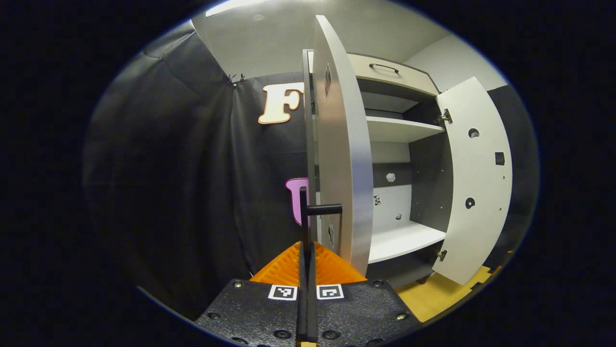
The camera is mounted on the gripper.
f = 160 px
Of the two, point (x=224, y=277) and point (x=375, y=73), the farther is point (x=224, y=277).
Point (x=390, y=276) lies at a distance from point (x=360, y=194) of about 65 centimetres.
Point (x=399, y=176) lies at a distance from point (x=264, y=272) of about 73 centimetres.
Between point (x=216, y=122) and point (x=360, y=194), the one lying at greater depth is point (x=216, y=122).
From point (x=216, y=122) to point (x=375, y=73) it is 68 centimetres.
In camera coordinates, point (x=390, y=276) has a depth of 44 centimetres.
The distance from the camera to point (x=399, y=176) is 64 centimetres.
